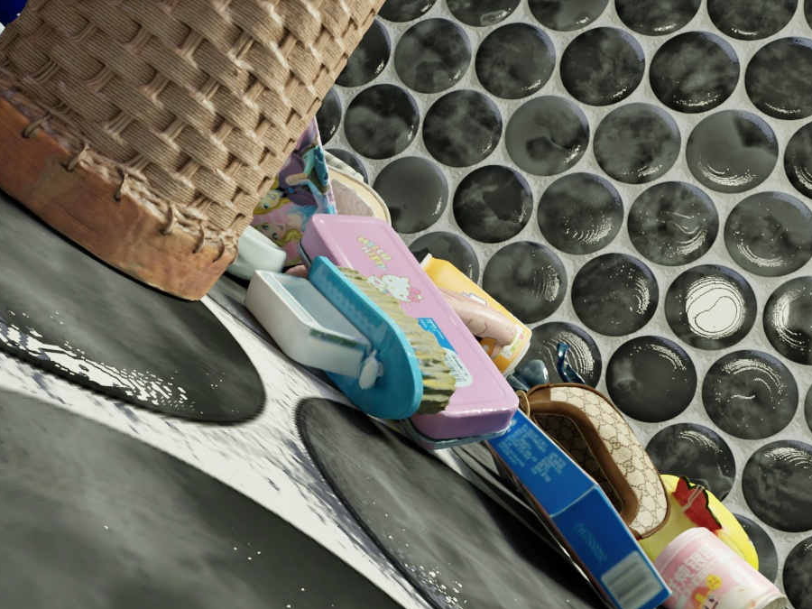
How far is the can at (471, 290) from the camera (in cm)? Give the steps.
Edge pixels: (426, 254), (514, 369)
Actual span parallel to the image plane: about 15.4 cm
Span in the image = sqrt((514 - 426)^2 + (369 - 254)^2) = 145 px
Focal length: about 830 px
Depth = focal length * actual span / span in the image = 830 * 15.4 / 145 = 88.2 cm
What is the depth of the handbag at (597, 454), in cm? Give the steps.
Edge pixels: (539, 384), (663, 524)
Actual span parallel to the image plane: about 16.6 cm
Span in the image = sqrt((663 - 539)^2 + (524 - 384)^2) = 187 px
Depth = focal length * actual span / span in the image = 830 * 16.6 / 187 = 73.7 cm
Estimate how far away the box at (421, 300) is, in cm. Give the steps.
Edge pixels: (336, 215), (479, 440)
Actual span parallel to the image plane: about 18.2 cm
Span in the image = sqrt((479 - 336)^2 + (440 - 215)^2) = 267 px
Depth = focal length * actual span / span in the image = 830 * 18.2 / 267 = 56.6 cm
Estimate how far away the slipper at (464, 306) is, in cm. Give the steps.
Edge pixels: (299, 264), (502, 347)
Actual span parallel to the image plane: about 17.8 cm
Span in the image = sqrt((502 - 299)^2 + (347 - 264)^2) = 219 px
Depth = focal length * actual span / span in the image = 830 * 17.8 / 219 = 67.5 cm
